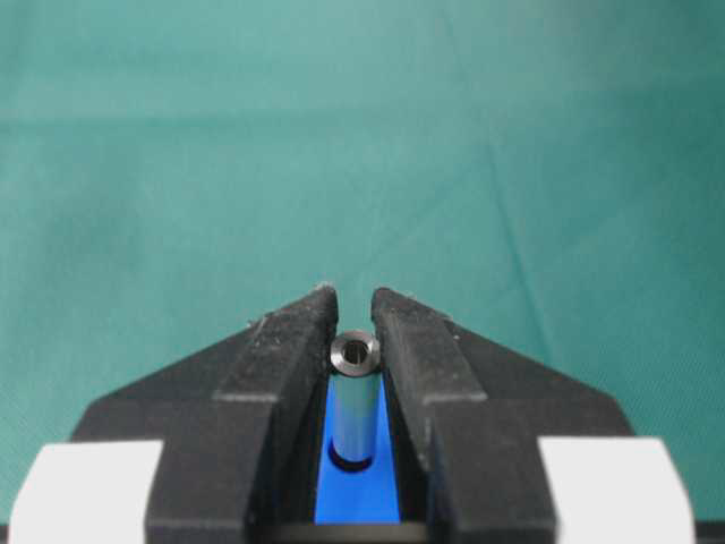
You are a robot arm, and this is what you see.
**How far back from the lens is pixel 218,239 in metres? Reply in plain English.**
Seen from the camera, pixel 218,239 lies at a depth of 0.294 m.

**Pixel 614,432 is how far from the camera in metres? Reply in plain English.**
The depth at pixel 614,432 is 0.077 m.

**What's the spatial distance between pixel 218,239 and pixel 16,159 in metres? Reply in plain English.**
Pixel 218,239 and pixel 16,159 are 0.097 m apart.

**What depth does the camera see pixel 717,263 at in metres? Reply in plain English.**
Judging by eye, pixel 717,263 is 0.304 m from the camera.

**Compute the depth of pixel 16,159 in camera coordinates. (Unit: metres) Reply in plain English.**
Pixel 16,159 lies at roughly 0.311 m from the camera.

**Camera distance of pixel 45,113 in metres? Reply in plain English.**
Pixel 45,113 sits 0.326 m from the camera.

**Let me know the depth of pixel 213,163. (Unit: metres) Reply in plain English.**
Pixel 213,163 is at a depth of 0.316 m.

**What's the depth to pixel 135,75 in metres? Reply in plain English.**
The camera sees pixel 135,75 at a depth of 0.343 m.

